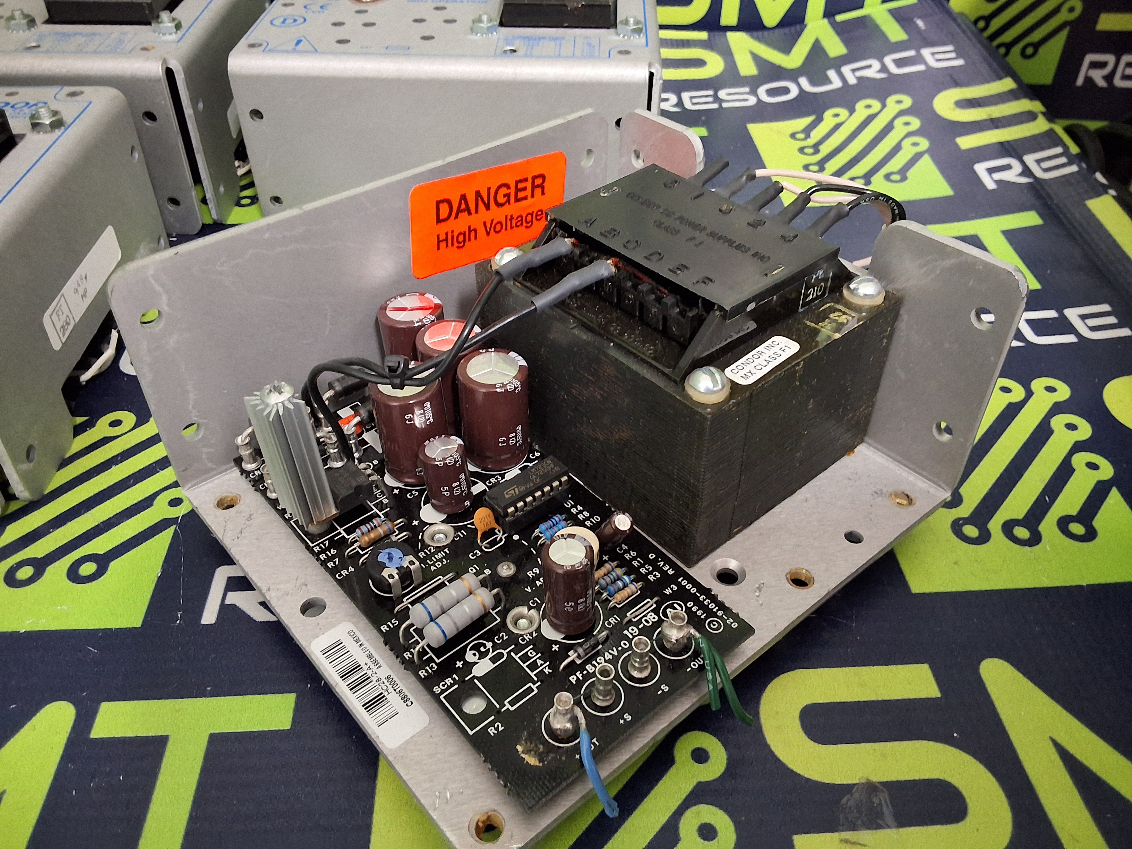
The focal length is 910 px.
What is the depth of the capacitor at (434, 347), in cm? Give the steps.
Endpoints: (456, 318), (450, 433)
True size ≈ 2.9 cm
Size in pixels = √((456 − 450)² + (433 − 318)²) = 115 px
Distance = focal length × true size / size in pixels = 910 × 2.9 / 115 = 22.9 cm
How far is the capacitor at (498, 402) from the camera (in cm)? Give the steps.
Endpoints: (491, 349), (495, 470)
True size ≈ 2.9 cm
Size in pixels = √((495 − 491)² + (470 − 349)²) = 121 px
Distance = focal length × true size / size in pixels = 910 × 2.9 / 121 = 21.8 cm
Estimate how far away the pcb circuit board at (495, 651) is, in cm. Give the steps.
Endpoints: (277, 504), (531, 808)
True size ≈ 9.0 cm
Size in pixels = √((531 − 277)² + (808 − 504)²) = 396 px
Distance = focal length × true size / size in pixels = 910 × 9.0 / 396 = 20.7 cm
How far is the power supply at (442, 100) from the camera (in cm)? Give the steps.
Endpoints: (238, 116), (655, 14)
True size ≈ 17.1 cm
Size in pixels = √((655 − 238)² + (116 − 14)²) = 429 px
Distance = focal length × true size / size in pixels = 910 × 17.1 / 429 = 36.3 cm
